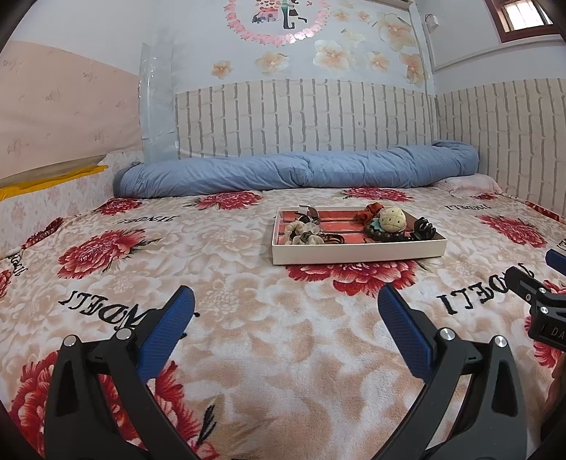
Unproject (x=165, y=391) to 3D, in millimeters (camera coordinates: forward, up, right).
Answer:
(139, -144, -105)

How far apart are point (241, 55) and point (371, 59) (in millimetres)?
863

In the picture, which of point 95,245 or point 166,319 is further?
point 95,245

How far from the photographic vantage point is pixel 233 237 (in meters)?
0.476

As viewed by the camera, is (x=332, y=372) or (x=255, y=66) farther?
(x=255, y=66)

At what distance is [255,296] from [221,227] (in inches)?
11.38

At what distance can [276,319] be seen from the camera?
250 mm

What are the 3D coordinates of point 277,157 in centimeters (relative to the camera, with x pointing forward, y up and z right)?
(99.8, 33.6, -2.7)

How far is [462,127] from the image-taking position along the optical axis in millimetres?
976

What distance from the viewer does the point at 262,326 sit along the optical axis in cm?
23.9

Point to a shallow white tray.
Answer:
[357,253]

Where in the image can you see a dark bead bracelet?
(379,235)

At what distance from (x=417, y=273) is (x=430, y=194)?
703 millimetres

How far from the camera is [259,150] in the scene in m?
1.321

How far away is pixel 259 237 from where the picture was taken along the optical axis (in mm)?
486

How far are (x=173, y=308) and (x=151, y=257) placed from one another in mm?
370

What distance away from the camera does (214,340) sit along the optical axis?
0.701ft

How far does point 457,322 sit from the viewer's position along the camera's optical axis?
0.633ft

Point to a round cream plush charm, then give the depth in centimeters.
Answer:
[392, 220], 41.4 centimeters

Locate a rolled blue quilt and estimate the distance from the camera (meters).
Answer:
(296, 172), 0.942 meters

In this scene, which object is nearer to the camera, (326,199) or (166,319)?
(166,319)
